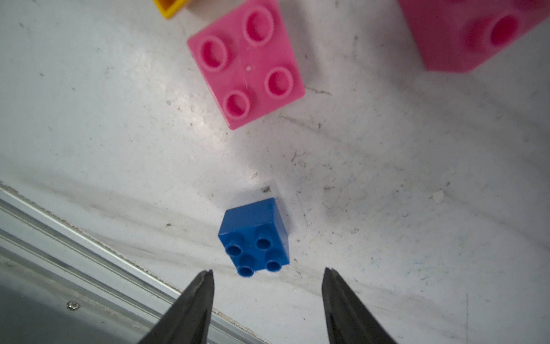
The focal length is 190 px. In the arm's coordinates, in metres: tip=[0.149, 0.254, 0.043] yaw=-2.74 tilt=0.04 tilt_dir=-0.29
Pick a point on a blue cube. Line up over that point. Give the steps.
Blue cube: at (255, 235)
Where the gripper would land: (268, 266)
Offset right in the image ≈ -0.006 m
Offset up in the image ≈ 0.019 m
Image right, in the arm's axes = (cos(yaw), sin(yaw)) = (cos(-2.74), sin(-2.74)) = (-0.920, -0.391)
Image up, in the arm's axes = (-sin(yaw), cos(yaw)) = (0.391, -0.920)
Move = offset right × image right + offset up × image up = -0.006 × (-0.920, -0.391) + 0.019 × (0.391, -0.920) = (0.013, -0.015) m
New position = tip + move = (0.149, 0.254) + (0.013, -0.015) = (0.162, 0.239) m
Length of the move = √(0.013² + (-0.015)²) = 0.01985 m
Lined up before moving (within 0.02 m)? 0.01985 < 0.02, so yes
